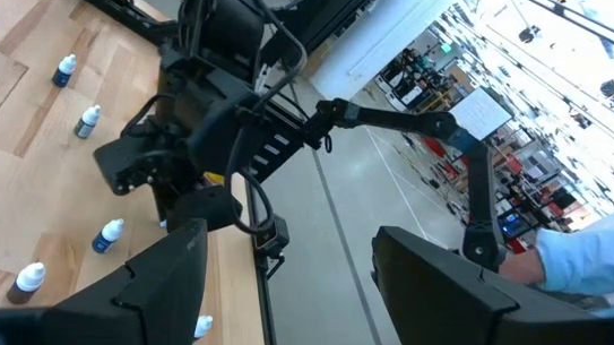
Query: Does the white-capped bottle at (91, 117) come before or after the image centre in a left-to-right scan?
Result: before
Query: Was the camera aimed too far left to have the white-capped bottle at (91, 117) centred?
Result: no
